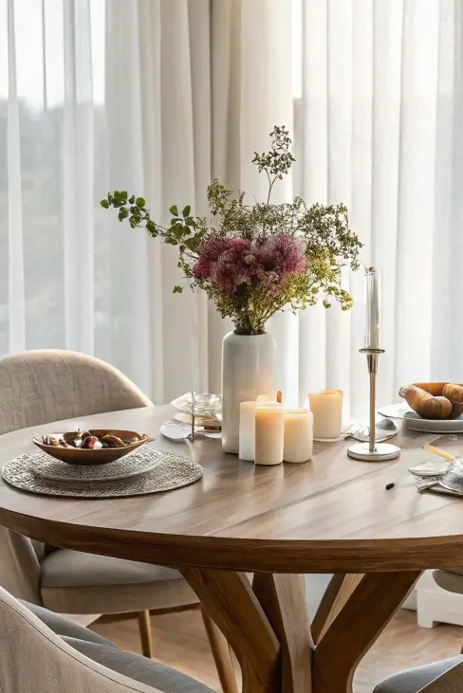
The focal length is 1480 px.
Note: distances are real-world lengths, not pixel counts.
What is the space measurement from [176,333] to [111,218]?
445 millimetres

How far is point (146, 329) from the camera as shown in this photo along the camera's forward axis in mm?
4628

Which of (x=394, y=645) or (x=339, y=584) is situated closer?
(x=339, y=584)

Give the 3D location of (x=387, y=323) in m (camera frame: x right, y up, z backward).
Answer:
(0.47, 0.07, -4.43)

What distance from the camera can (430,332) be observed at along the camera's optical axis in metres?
4.36

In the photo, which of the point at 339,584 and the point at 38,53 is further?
the point at 38,53

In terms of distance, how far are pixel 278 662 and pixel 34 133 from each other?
2.15 meters

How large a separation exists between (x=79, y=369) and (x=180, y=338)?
117 centimetres

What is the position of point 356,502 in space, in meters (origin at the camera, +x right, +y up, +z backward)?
(0.21, -0.26, -2.44)

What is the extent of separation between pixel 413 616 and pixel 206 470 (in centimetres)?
195

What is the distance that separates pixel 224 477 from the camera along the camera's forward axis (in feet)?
8.67

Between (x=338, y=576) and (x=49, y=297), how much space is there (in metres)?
1.81

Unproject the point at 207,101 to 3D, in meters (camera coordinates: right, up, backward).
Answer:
(-0.08, 0.77, -4.75)

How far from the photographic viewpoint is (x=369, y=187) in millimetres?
4470

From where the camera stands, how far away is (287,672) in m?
2.64

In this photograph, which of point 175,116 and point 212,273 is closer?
point 212,273

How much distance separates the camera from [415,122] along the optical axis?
169 inches

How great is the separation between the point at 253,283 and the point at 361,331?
1.81 m

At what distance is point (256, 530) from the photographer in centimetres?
225

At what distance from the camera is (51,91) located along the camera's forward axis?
436 centimetres

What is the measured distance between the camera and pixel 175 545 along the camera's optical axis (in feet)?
7.30
